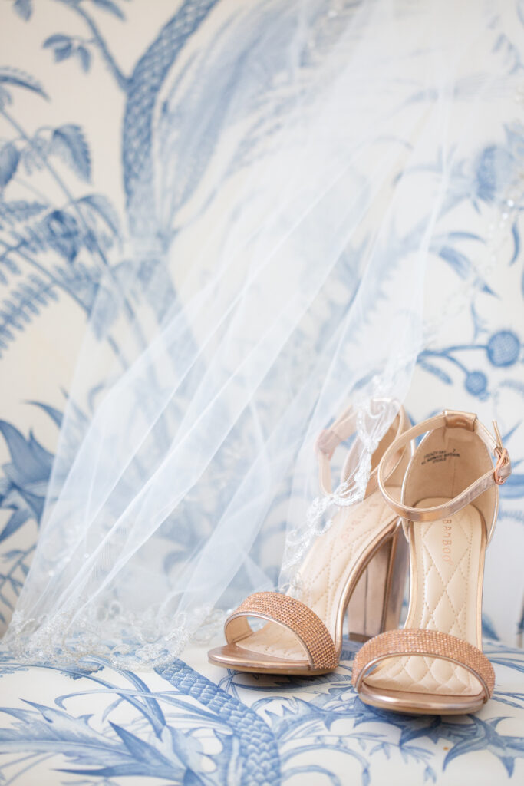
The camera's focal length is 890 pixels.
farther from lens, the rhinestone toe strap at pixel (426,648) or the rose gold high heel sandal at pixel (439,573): the rose gold high heel sandal
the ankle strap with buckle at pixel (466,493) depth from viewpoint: 61.2 centimeters
